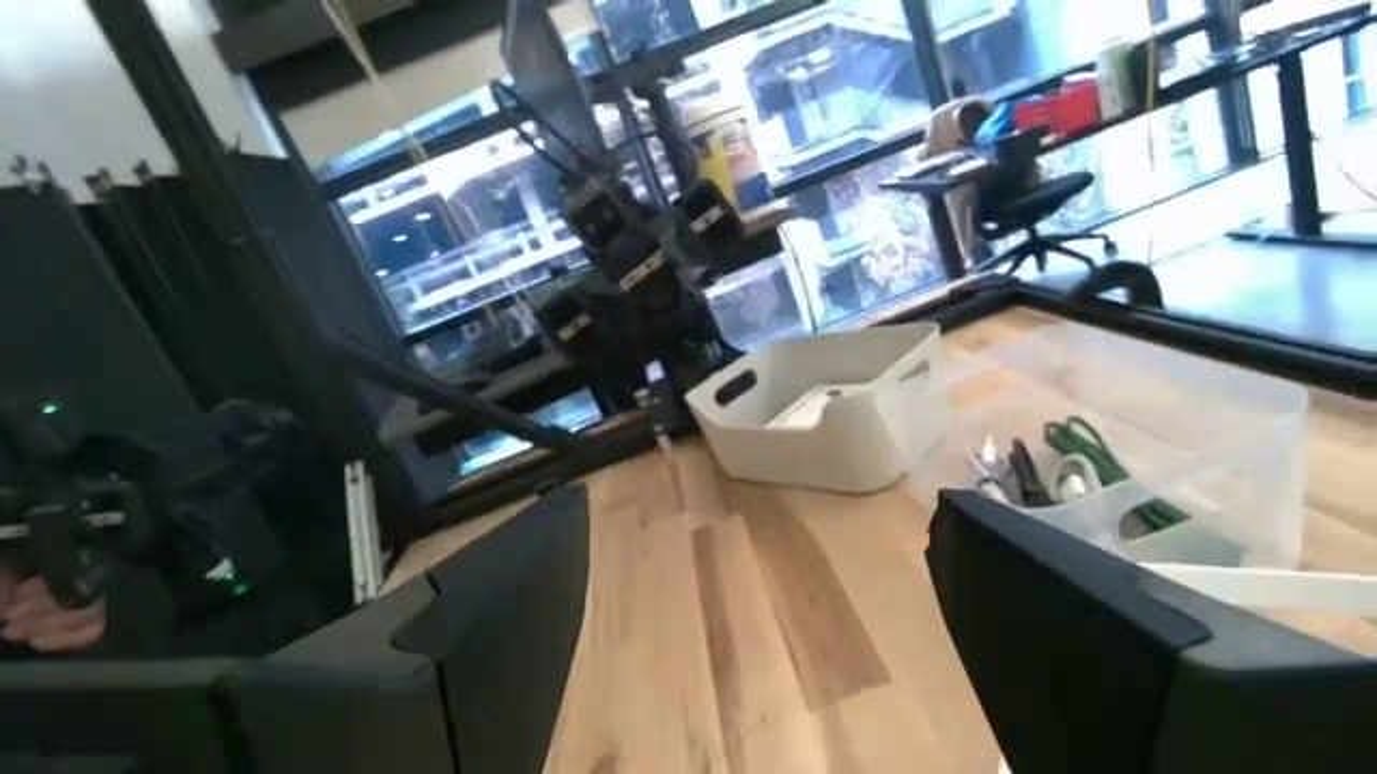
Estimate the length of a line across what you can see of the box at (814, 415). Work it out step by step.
Actual size ≈ 19.2 cm
Edge pixels: (703, 428), (938, 402)
Apparent size = √((938 - 703)² + (428 - 402)²) = 236 px
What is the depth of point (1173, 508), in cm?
31.1
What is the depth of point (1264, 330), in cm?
49.0
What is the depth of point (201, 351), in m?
2.368
